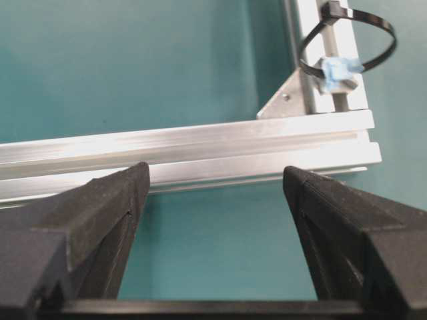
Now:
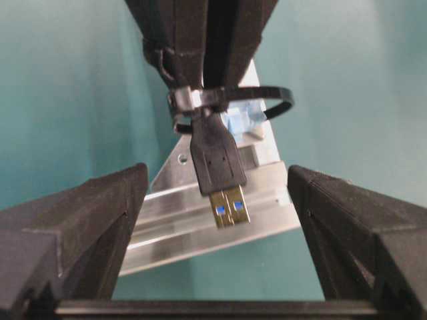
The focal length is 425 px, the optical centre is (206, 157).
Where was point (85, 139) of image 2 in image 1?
[199, 81]
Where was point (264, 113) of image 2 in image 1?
[363, 65]
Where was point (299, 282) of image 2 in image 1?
hidden
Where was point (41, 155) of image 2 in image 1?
[162, 89]
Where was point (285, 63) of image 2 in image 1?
[367, 46]
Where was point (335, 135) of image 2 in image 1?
[405, 108]
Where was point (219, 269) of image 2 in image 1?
hidden
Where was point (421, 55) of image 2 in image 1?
out of view
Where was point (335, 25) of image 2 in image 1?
[410, 23]
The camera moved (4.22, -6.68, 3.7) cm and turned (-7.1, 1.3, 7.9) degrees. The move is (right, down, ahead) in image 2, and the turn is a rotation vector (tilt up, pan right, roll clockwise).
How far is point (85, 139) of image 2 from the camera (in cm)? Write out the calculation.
Same point in image 1: (199, 81)
Lens distortion: small
Corrected for the turn = (199, 81) rotated by (7.1, -1.3, -7.9) degrees = (175, 28)
Disparity in y = 28 - 139 = -111 px
Pixels from centre = 28 - 157 = -129 px
Depth = (focal length * move down - pixels from centre * move ahead) / disparity = (425 * (-6.68) - (-129) * 3.7) / (-111) = (-2839 - (-477.3)) / (-111) = -2361.7 / (-111) = 21.3 cm
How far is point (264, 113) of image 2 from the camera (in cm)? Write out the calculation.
Same point in image 1: (363, 65)
Lens distortion: small
Corrected for the turn = (363, 65) rotated by (7.1, -1.3, -7.9) degrees = (340, -12)
Disparity in y = -12 - 113 = -125 px
Pixels from centre = -12 - 157 = -169 px
Depth = (focal length * move down - pixels from centre * move ahead) / disparity = (425 * (-6.68) - (-169) * 3.7) / (-125) = (-2839 - (-625.3)) / (-125) = -2213.7 / (-125) = 17.7 cm
